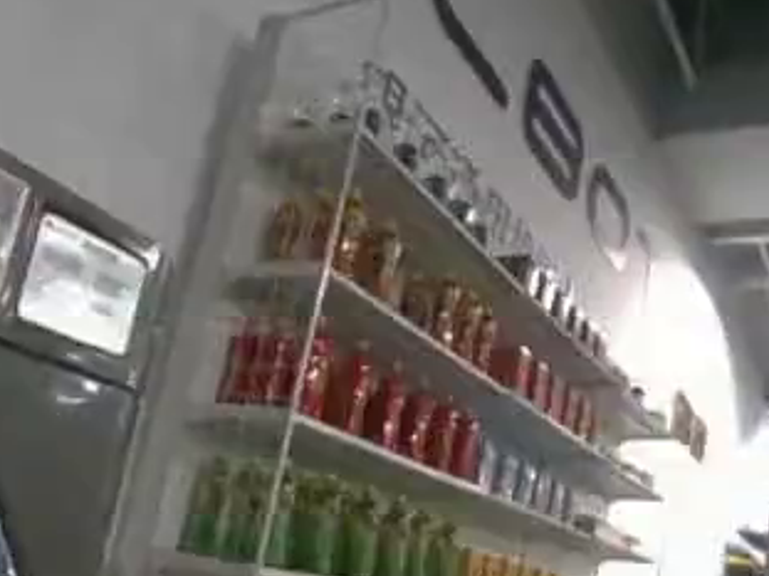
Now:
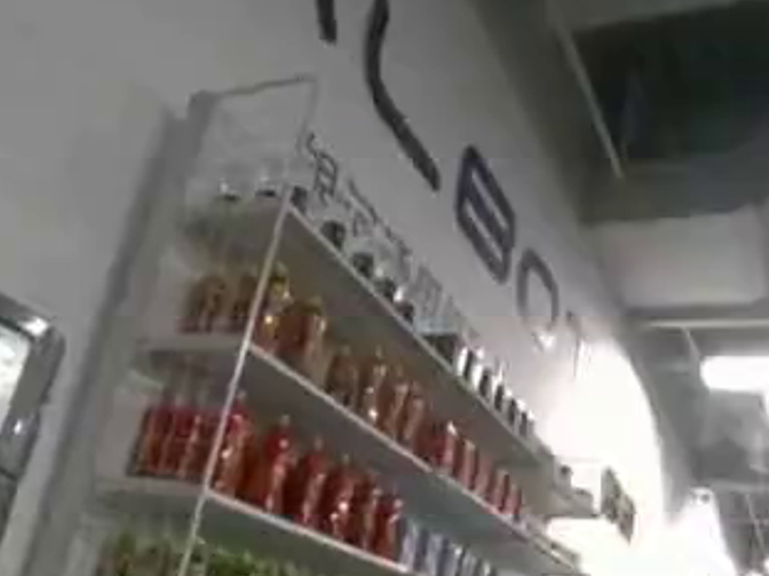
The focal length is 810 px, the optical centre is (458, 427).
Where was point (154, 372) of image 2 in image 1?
[239, 298]
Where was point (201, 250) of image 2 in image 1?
[278, 177]
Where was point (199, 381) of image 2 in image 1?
[281, 308]
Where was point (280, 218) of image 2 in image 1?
[355, 142]
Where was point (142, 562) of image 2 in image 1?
[235, 484]
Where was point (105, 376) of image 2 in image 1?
[193, 303]
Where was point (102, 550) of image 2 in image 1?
[198, 472]
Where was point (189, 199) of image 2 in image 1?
[263, 124]
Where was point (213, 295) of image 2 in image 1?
[292, 221]
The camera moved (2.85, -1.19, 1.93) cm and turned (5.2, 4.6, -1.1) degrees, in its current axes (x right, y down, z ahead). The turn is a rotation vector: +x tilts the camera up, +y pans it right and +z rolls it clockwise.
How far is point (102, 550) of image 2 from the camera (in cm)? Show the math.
Match in image 1: (198, 472)
Lens distortion: small
Corrected for the turn = (198, 472) rotated by (-5.2, -4.6, 1.1) degrees = (120, 543)
Parallax in x = 120 - 102 = 18 px
Pixels from centre = 120 - 458 = -338 px
Depth = (focal length × move right - pixels from centre × move ahead) / parallax = (810 × 2.85 - (-338) × 1.93) / 18 = (2308.5 - (-652.34)) / 18 = 2960.84 / 18 = 164.5 cm
